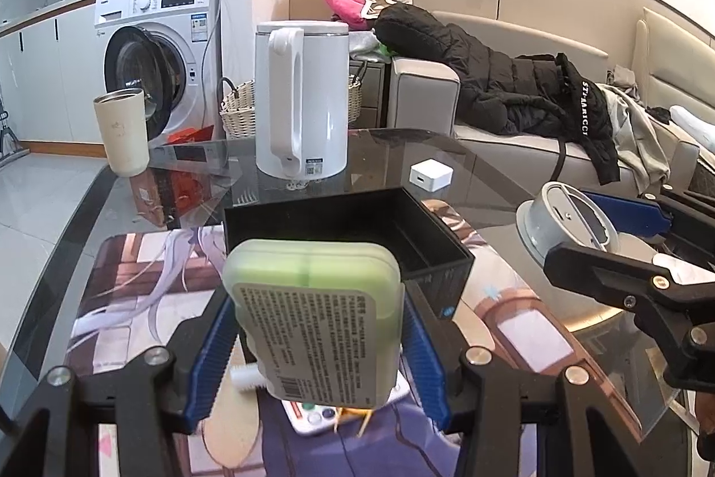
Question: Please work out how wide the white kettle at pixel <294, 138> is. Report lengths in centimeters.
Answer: 13.4 centimeters.

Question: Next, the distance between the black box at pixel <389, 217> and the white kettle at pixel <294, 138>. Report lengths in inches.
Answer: 6.5 inches.

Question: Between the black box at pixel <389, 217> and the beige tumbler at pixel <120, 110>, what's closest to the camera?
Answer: The black box.

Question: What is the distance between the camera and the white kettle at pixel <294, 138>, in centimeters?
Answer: 43.3 centimeters.

